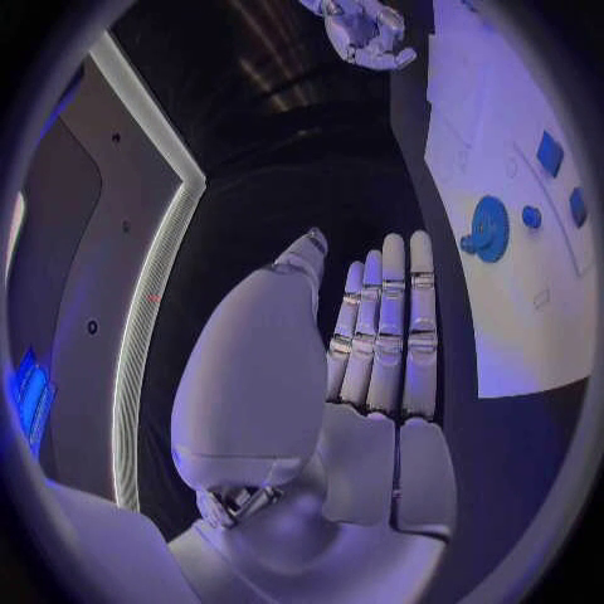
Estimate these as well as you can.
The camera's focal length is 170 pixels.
The point at (359,160) appears at a camera distance of 765 mm.
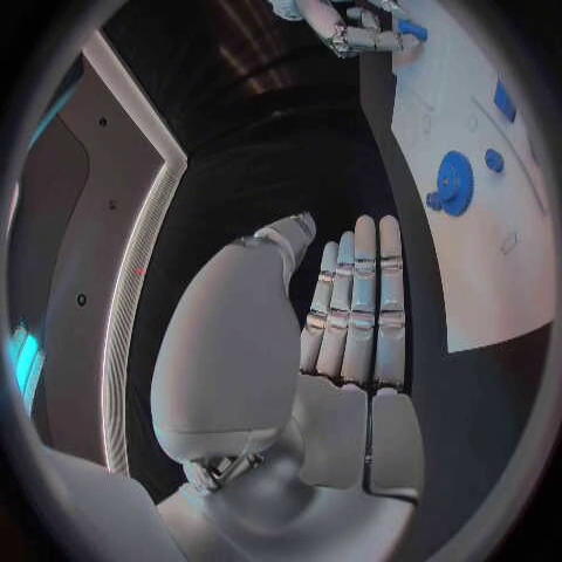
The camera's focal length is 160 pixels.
The point at (249,219) appears at a camera distance of 777 mm.
